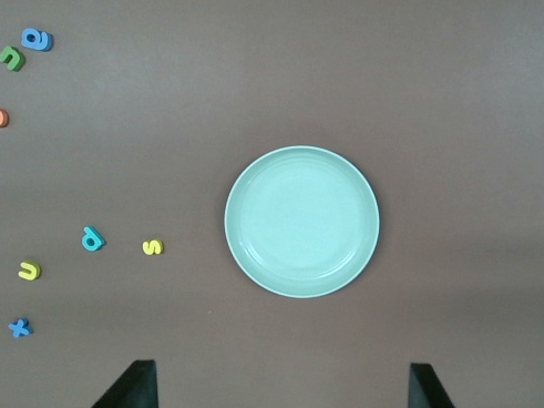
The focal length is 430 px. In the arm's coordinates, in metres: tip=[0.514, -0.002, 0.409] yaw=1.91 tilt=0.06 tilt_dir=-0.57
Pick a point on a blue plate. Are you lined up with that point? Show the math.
Blue plate: at (301, 217)
Going straight down, the gripper lands at: (318, 214)
Gap right in the picture ≈ -0.022 m
Gap up in the picture ≈ -0.005 m
Picture right, in the arm's axes = (cos(yaw), sin(yaw)) = (cos(1.91), sin(1.91)) = (-0.333, 0.943)
Picture up, in the arm's axes = (-sin(yaw), cos(yaw)) = (-0.943, -0.333)
Move = gap right · picture right + gap up · picture up = -0.022 · (-0.333, 0.943) + (-0.005) · (-0.943, -0.333) = (0.012, -0.019) m
Target = tip + move = (0.514, -0.002) + (0.012, -0.019) = (0.526, -0.021) m
Length of the move = √(0.012² + (-0.019)²) = 0.022 m
Lined up (within 0.02 m)? 0.022 ≥ 0.02, so no
